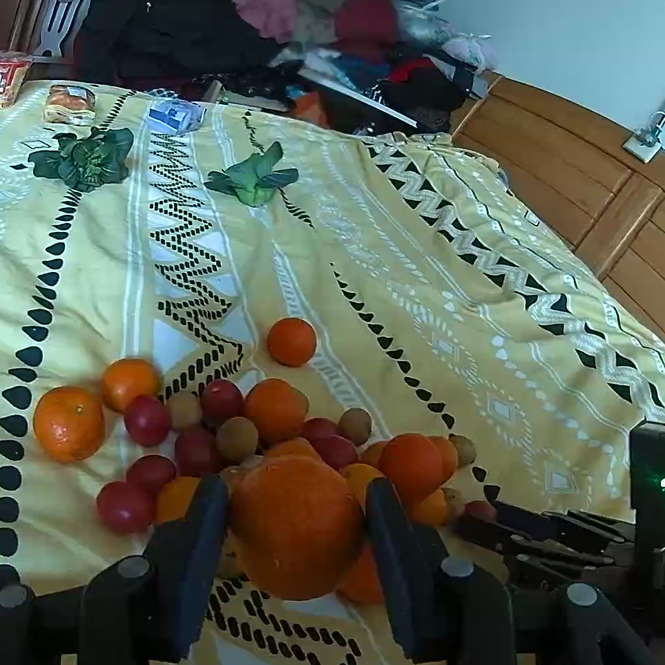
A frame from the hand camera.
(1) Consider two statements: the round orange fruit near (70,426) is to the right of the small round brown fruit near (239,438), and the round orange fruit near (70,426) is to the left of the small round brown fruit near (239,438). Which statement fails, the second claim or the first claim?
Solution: the first claim
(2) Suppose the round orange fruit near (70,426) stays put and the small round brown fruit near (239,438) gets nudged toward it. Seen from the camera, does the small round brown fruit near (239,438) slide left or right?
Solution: left
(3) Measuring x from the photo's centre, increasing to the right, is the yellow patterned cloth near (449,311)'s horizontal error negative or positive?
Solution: positive
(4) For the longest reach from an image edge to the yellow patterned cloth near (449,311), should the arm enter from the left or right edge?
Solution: left
